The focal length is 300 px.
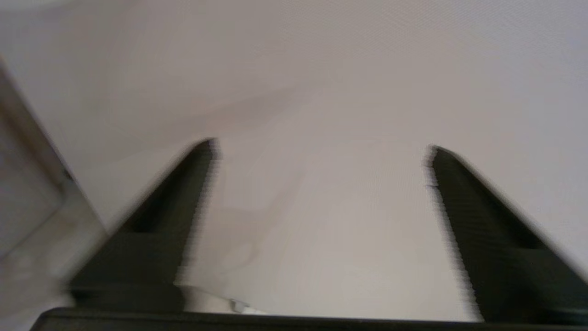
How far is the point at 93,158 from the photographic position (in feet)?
1.37

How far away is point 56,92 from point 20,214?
0.71 meters

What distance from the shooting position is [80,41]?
0.864ft

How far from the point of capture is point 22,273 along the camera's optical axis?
2.604 ft

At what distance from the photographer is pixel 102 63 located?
0.28 m

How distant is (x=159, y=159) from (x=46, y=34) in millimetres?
168

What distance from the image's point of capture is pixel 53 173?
85.4 centimetres

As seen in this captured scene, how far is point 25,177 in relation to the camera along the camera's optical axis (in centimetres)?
77.2

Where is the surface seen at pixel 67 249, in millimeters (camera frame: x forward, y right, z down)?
(843, -646, 244)

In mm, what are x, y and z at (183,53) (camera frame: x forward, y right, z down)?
(258, -96, -97)

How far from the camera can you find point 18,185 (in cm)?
76.4

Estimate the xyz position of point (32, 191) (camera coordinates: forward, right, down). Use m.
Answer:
(0.809, -0.712, 0.075)

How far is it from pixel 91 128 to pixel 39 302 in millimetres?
703

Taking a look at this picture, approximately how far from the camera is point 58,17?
0.25 m

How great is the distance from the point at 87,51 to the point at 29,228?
848 mm

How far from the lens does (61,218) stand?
2.895 ft

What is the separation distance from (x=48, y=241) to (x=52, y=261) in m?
0.07
